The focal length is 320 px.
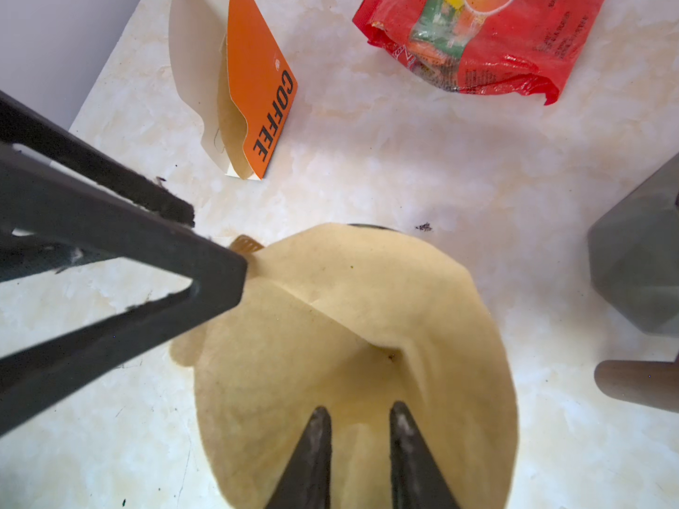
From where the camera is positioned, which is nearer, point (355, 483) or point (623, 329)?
point (355, 483)

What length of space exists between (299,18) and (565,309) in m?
0.382

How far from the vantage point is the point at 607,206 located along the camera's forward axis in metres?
0.207

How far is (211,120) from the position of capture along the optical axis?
0.282 m

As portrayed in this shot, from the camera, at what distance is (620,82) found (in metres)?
0.219

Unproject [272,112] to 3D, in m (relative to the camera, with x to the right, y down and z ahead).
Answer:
(-0.064, -0.129, 0.303)

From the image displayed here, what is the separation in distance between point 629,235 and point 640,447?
117mm

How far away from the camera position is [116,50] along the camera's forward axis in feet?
1.577

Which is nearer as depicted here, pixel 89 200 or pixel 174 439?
pixel 89 200

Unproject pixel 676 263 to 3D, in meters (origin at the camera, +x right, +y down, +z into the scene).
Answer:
(0.146, 0.003, 0.128)

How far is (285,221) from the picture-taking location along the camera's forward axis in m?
0.302

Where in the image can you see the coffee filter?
(359, 315)

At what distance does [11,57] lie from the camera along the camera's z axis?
1.477ft

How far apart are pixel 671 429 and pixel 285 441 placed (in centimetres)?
22.0

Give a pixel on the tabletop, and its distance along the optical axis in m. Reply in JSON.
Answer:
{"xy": [407, 169], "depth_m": 0.267}

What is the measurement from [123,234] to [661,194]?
0.204 m

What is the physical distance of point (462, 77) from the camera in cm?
23.7

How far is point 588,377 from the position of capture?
0.632 ft

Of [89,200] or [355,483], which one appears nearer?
[89,200]

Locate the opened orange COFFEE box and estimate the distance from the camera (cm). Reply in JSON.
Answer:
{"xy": [256, 96], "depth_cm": 28.0}
